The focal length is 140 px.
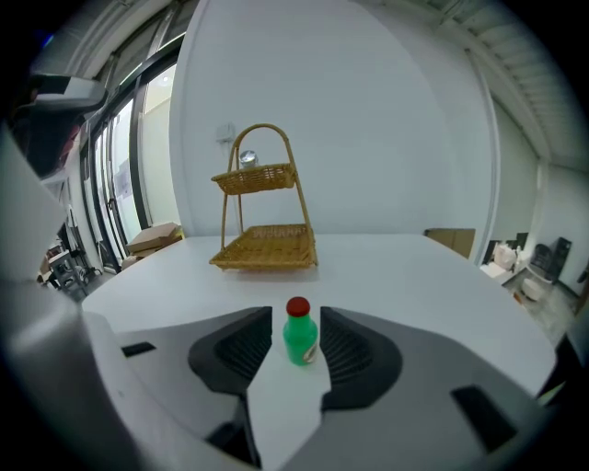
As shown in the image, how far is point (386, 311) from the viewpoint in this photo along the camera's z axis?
18.6 centimetres

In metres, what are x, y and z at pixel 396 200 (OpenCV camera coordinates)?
(0.510, -0.192, 0.610)

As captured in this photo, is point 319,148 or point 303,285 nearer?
point 303,285

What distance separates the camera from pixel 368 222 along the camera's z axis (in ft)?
2.15

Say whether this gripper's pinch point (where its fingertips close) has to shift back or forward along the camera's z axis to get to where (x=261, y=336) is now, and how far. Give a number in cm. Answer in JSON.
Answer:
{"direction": "back", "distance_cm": 2.1}

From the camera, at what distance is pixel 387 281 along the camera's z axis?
0.25m

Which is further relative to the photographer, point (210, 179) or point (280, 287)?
point (210, 179)

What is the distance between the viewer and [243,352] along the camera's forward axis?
0.06 m

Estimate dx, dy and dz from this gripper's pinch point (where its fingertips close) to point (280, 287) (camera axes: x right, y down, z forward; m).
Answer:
(-0.025, 0.048, 0.164)

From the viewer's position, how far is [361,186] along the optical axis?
60.1 cm

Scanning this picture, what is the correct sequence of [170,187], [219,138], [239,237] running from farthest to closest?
[170,187] → [219,138] → [239,237]

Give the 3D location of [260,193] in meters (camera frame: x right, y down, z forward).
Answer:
(-0.168, -0.209, 0.634)

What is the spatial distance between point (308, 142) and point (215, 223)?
0.63m

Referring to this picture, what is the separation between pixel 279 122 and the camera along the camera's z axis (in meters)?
0.52

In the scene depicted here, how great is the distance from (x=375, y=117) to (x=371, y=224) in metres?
0.53

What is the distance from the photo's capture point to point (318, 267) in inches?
12.99

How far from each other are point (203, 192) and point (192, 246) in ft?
1.02

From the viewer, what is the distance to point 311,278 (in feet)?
0.96

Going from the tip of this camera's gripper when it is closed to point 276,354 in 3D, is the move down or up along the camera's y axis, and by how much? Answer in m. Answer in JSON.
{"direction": "down", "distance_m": 0.094}

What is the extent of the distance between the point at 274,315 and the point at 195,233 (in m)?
0.78

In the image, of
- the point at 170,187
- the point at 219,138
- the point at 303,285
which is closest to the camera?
the point at 303,285

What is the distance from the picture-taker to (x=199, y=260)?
0.40 meters

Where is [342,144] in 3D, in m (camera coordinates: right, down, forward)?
(0.210, -0.419, 0.543)

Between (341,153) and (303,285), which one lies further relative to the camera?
(341,153)

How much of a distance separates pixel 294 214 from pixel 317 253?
311 mm

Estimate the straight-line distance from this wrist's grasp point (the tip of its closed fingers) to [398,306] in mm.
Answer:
206

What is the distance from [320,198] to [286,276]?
1.466ft
